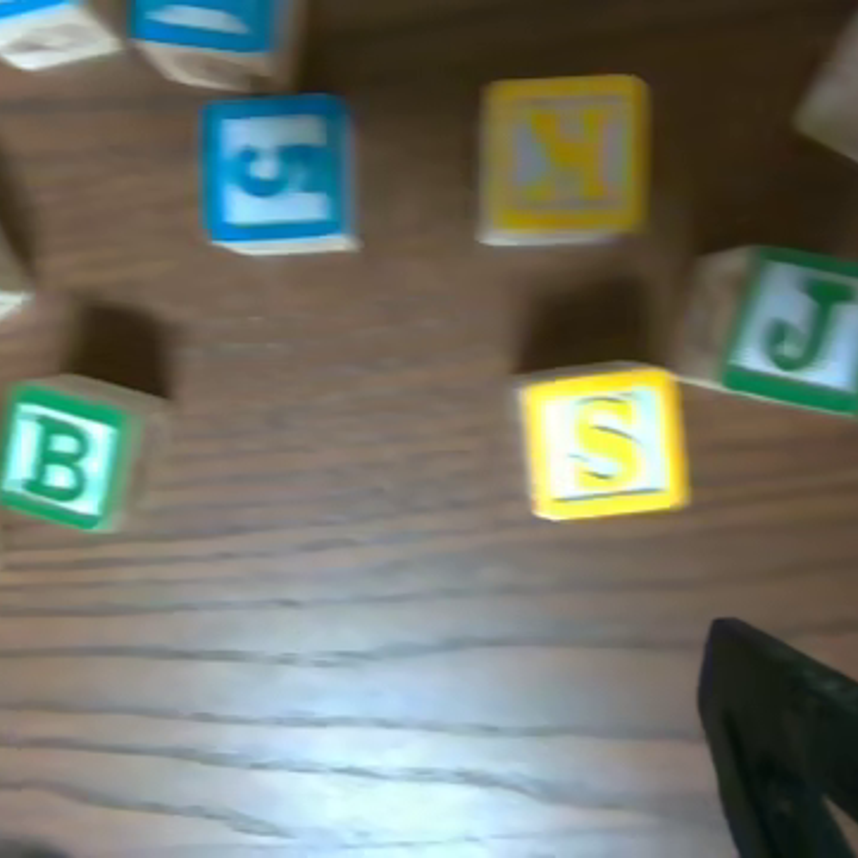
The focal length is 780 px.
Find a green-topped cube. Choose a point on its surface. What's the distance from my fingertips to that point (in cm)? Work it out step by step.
Where the fingertips would meet: at (317, 709), depth ≈ 9.5 cm
Green-topped cube: at (790, 325), depth ≈ 15.5 cm
Ahead = object depth − fingertip depth = 15.5 − 9.5 = 6.0 cm
Right of the fingertips ≈ 9.5 cm
Down from the fingertips ≈ -5.5 cm
Straight-line distance = √(ahead² + right² + down²) = √(6.0² + 9.5² + (-5.5)²) = 12.5 cm
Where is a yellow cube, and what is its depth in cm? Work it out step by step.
Location: (604, 442)
Edges: (526, 450), (680, 431)
Span in pixels = √((680 − 526)² + (450 − 431)²) = 155 px
Physical span ≈ 3.2 cm
Distance = focal length × physical span ÷ span in pixels = 780 × 3.2 ÷ 155 = 16.1 cm
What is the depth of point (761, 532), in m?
0.189
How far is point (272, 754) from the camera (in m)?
0.215
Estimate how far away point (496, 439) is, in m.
0.196
